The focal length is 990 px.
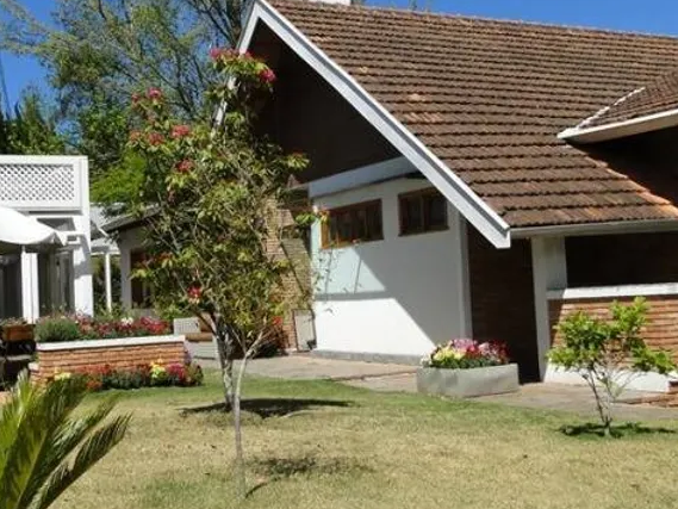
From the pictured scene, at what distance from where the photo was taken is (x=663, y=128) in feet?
46.6

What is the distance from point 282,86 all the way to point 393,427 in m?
11.1

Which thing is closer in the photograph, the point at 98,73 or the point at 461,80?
the point at 461,80

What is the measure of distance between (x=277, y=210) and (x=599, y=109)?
9533mm

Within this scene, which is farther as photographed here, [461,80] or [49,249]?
[49,249]

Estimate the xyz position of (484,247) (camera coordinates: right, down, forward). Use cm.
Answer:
(218, -11, 1498)

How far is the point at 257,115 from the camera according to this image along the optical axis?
65.5 feet

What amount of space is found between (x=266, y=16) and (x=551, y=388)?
8299mm

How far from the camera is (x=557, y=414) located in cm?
1052

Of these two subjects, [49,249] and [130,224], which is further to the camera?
[130,224]

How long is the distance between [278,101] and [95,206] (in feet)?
47.4

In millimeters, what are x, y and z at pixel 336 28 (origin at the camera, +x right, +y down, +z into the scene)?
(-43, -3914, 17089)

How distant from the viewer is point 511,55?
717 inches

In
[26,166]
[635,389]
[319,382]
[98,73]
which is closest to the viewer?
[635,389]

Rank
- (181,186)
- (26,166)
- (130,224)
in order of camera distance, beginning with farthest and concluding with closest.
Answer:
(130,224)
(26,166)
(181,186)

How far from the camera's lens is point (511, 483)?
7.26m

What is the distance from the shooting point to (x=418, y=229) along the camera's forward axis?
1621cm

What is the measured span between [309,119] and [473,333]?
618 cm

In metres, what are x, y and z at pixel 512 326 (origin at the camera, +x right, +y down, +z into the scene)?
(2.64, 1.09, 15.17)

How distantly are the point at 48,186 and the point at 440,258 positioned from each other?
8324 millimetres

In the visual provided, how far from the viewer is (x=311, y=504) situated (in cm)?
670

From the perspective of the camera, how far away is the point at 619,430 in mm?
9196

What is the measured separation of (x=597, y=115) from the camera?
15895 millimetres
